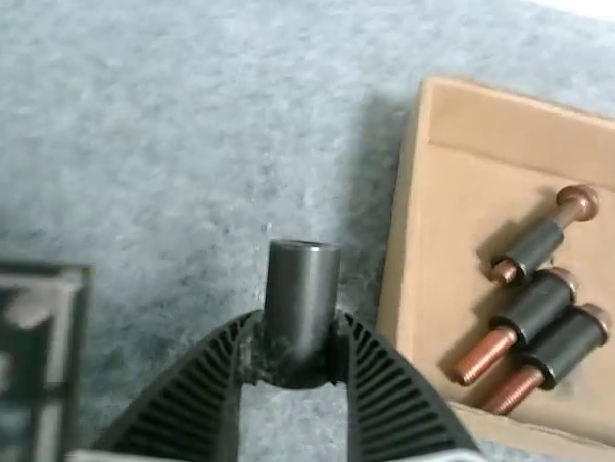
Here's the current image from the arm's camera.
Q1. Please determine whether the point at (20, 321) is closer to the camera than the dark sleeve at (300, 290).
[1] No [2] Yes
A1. [1]

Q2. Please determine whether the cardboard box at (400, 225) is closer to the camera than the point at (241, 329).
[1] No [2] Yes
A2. [1]

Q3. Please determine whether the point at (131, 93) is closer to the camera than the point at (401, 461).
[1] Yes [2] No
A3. [2]

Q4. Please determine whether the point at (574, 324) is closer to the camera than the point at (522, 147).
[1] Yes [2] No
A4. [1]

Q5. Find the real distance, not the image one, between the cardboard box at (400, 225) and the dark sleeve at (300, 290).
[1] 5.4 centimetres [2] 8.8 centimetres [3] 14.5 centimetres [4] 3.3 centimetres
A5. [2]

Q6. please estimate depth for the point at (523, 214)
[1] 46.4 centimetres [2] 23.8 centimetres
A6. [2]

